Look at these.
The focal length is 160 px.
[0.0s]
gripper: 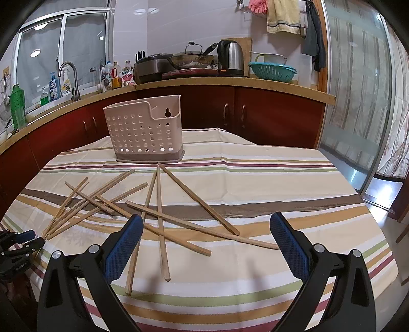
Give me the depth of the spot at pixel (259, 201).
24.4cm, roughly.

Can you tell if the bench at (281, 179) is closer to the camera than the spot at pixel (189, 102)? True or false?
true

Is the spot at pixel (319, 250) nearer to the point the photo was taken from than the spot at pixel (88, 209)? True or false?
true

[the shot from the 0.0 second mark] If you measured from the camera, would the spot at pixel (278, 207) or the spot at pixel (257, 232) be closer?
Should be the spot at pixel (257, 232).

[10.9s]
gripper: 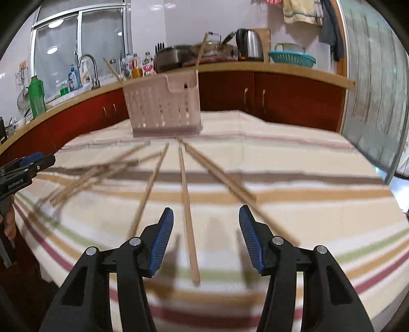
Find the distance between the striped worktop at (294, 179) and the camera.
About 19.7cm.

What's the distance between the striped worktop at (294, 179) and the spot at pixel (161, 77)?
Looks like 30.3cm.

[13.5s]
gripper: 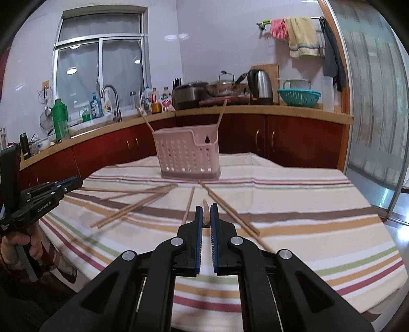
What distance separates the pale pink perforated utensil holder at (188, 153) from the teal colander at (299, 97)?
roughly 77.2cm

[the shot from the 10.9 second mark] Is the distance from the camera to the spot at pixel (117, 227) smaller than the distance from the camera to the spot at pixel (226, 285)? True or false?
false

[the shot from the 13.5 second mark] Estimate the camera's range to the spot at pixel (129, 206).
Its depth is about 34.5cm.

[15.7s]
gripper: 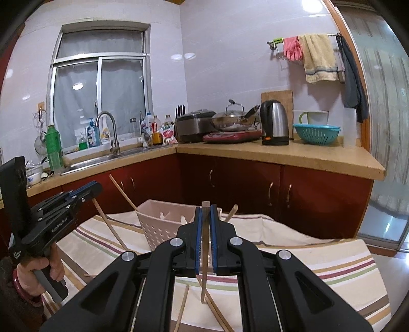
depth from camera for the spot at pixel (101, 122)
It's roughly 116.0cm from the lens.

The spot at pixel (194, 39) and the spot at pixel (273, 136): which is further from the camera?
The spot at pixel (194, 39) is deeper.

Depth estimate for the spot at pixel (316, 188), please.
Its depth is about 45.3cm.

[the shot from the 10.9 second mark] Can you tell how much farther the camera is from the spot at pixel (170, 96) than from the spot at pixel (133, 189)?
8.7cm behind.

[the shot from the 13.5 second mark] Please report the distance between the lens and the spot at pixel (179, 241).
Estimated at 7.5cm.

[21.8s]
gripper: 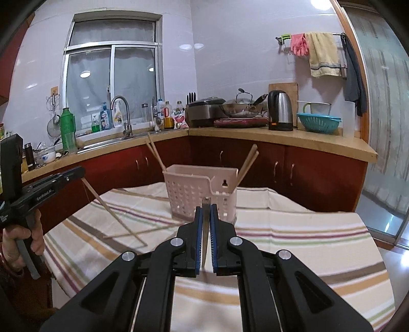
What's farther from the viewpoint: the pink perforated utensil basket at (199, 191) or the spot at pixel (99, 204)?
the spot at pixel (99, 204)

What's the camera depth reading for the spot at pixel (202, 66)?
Roughly 153.0cm.

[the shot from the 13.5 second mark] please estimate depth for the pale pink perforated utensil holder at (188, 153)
Roughly 41.4cm.

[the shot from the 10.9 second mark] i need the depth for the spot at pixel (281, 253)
6.4cm from the camera.

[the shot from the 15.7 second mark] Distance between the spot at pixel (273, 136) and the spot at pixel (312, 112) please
Close to 30.1cm.

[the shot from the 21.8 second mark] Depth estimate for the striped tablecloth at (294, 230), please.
33.4cm or so.

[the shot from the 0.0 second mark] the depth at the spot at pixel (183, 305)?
The camera is 11.8cm from the spot at pixel (183, 305).

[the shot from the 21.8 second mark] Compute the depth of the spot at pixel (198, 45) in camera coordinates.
It's roughly 144.5cm from the lens.

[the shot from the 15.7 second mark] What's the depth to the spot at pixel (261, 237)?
That's 40.0cm.

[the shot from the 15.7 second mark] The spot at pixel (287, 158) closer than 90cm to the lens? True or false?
true

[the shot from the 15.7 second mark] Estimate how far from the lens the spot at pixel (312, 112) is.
I'd say 65.0cm.

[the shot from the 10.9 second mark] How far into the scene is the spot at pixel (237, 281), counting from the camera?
Roughly 10.3cm.

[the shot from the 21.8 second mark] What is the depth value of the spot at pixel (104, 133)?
Its depth is about 116.7cm.

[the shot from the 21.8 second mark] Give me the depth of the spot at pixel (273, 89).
It's roughly 102.6cm from the lens.

